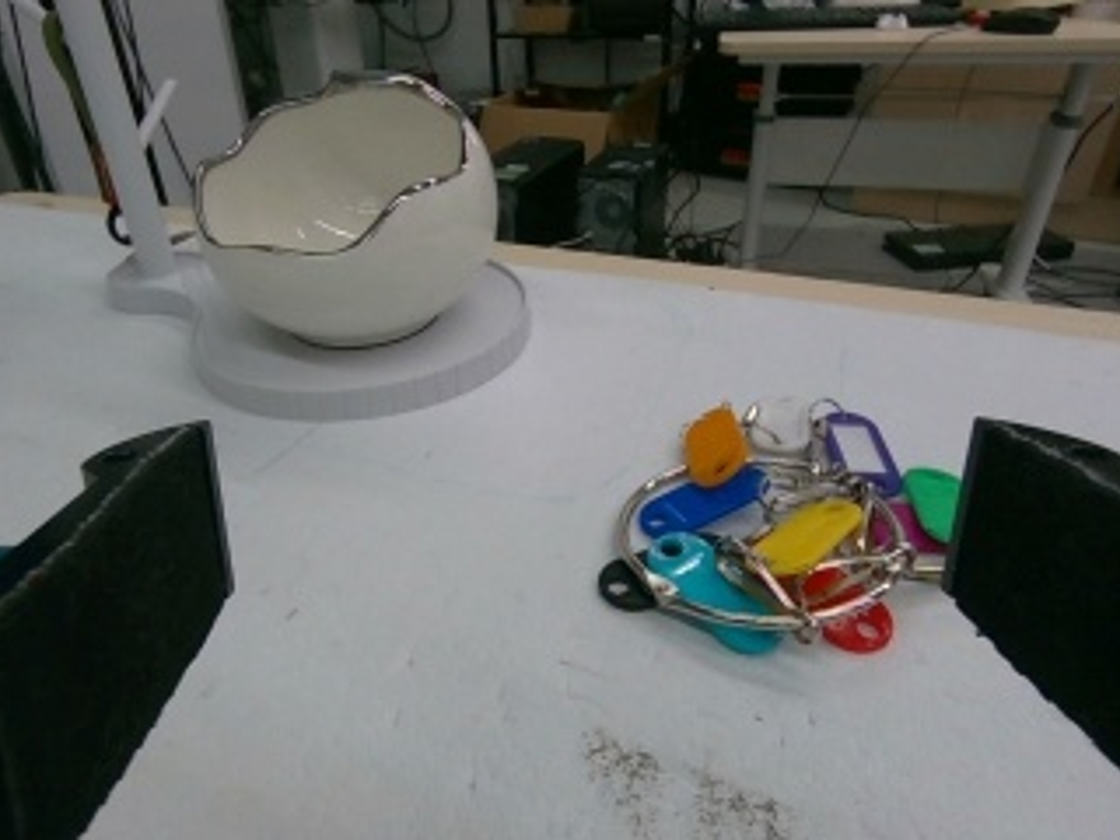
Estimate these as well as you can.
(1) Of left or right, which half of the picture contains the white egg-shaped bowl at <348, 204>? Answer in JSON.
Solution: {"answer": "left"}
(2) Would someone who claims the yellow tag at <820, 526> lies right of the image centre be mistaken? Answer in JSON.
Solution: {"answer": "no"}
